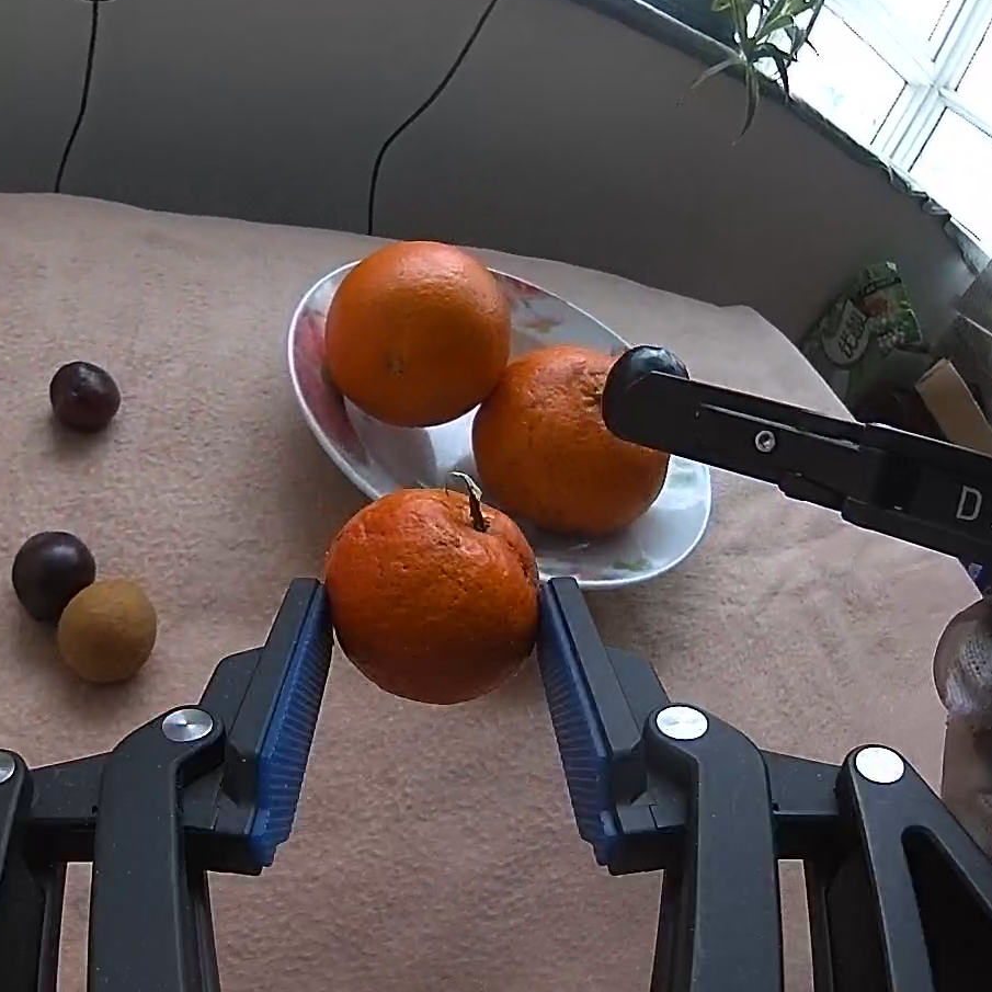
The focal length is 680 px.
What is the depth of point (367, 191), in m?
0.504
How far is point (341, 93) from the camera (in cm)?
44.0
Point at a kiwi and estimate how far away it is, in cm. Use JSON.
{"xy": [109, 622], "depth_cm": 14.5}
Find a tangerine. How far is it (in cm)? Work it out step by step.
Location: (420, 315)
Edges: (325, 334), (510, 334)
Apparent span = 510 - 325 = 185 px
True span ≈ 6.1 cm
Depth = focal length × true span / apparent span = 680 × 6.1 / 185 = 22.4 cm
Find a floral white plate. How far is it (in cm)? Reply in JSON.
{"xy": [602, 562], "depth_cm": 21.7}
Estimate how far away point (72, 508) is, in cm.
18.6
